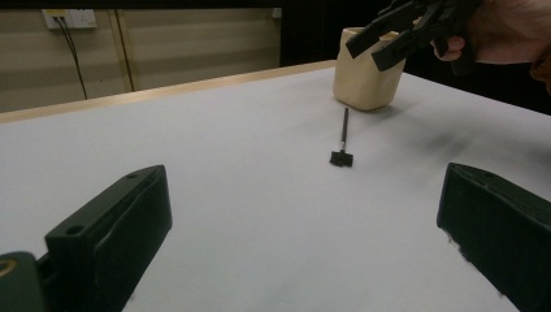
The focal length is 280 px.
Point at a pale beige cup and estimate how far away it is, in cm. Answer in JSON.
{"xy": [364, 86], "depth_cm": 41.8}
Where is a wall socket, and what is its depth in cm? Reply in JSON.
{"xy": [79, 18], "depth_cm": 115.3}
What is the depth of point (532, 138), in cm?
40.6
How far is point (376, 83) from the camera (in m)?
0.414
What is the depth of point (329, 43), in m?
1.477
